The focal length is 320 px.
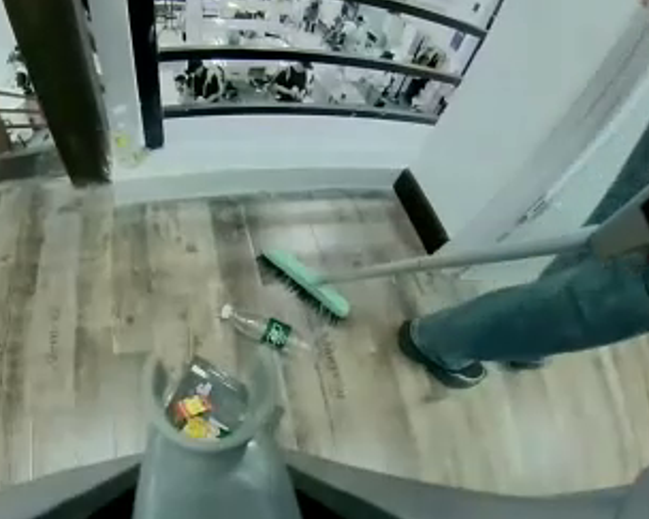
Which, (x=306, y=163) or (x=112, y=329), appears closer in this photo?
(x=112, y=329)

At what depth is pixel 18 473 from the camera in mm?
374

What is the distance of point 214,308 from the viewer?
2.492ft

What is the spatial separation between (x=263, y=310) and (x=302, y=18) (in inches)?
256.01

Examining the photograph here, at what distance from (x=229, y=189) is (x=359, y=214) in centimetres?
43.3

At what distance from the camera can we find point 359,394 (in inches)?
30.78

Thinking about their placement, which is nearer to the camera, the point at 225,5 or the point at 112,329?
the point at 112,329

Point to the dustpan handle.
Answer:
[218,502]

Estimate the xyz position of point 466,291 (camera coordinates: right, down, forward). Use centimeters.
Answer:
(46.9, 9.6, 110.7)

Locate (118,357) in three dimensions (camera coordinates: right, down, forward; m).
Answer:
(-0.454, 0.225, 0.602)

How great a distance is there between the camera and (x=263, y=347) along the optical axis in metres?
0.753

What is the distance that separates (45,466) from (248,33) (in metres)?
6.726

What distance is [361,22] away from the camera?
19.003ft

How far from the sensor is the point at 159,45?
663 millimetres

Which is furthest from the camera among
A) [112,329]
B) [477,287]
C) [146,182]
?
[477,287]

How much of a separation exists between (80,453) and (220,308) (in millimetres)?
480

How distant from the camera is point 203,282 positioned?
0.787 m

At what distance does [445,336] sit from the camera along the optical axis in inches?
31.24
